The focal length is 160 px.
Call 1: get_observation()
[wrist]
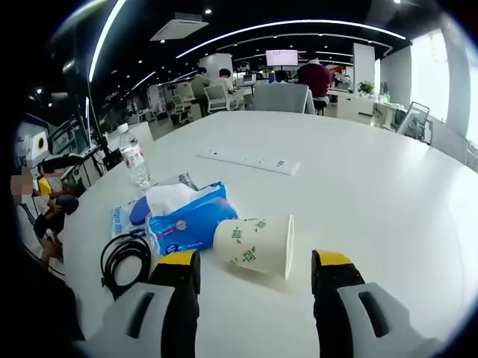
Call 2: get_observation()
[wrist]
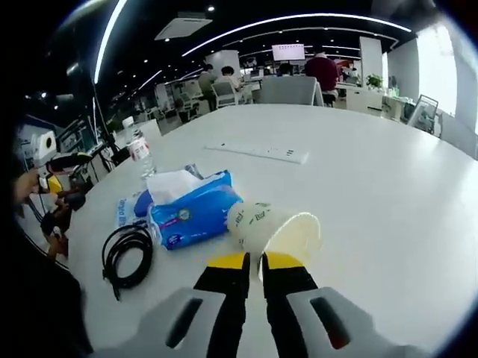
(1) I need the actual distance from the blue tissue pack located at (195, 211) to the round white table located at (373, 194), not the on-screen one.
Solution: 11.4 inches
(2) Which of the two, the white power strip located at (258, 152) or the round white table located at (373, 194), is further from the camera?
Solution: the white power strip
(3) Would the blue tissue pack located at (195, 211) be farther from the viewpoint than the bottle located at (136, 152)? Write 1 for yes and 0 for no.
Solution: 0
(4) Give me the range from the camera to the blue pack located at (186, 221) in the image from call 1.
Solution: 8.4 inches
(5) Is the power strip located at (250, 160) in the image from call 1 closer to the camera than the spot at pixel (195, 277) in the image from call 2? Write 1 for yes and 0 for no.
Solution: 0
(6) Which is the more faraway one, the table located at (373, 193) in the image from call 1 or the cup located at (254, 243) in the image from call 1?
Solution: the table
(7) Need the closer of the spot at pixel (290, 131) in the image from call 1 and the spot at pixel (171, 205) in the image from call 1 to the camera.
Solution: the spot at pixel (171, 205) in the image from call 1
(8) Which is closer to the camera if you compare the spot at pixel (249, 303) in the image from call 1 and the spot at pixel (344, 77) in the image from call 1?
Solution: the spot at pixel (249, 303) in the image from call 1
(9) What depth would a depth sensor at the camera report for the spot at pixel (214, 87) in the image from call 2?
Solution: 105.8 inches
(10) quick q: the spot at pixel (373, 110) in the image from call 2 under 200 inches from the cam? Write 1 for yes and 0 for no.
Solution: 1
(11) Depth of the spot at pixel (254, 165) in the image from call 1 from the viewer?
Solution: 15.4 inches
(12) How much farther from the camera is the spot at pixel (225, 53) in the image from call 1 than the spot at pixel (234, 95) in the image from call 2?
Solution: 60.1 inches
